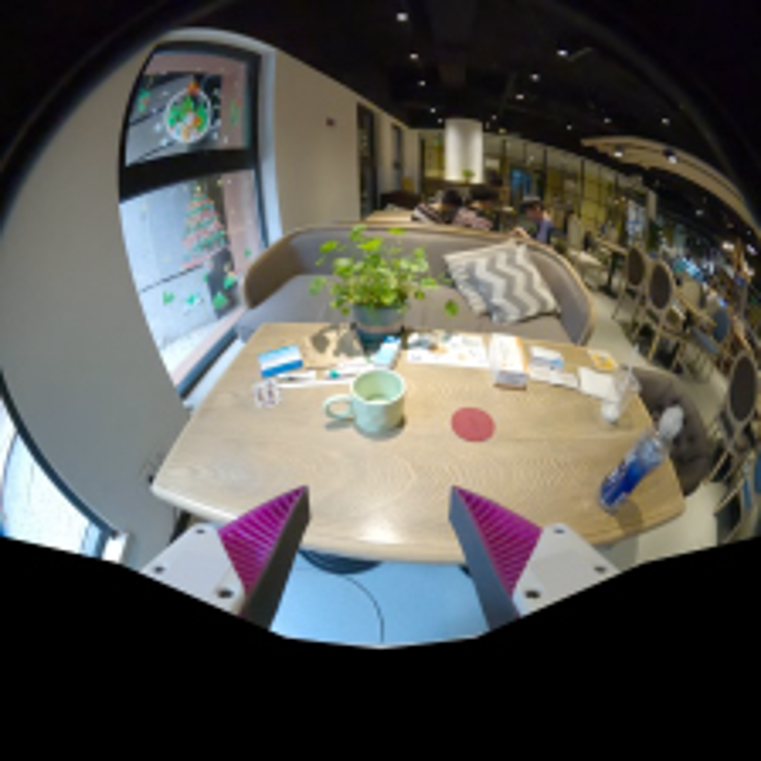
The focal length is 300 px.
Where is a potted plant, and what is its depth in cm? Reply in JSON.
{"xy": [375, 280], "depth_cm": 66.9}
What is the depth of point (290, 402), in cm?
62.7
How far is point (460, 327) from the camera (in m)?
1.313
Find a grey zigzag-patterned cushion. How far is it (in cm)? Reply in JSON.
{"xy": [514, 290], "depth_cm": 136.2}
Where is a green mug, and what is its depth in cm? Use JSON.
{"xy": [385, 409], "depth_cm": 52.1}
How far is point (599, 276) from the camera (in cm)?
379.6
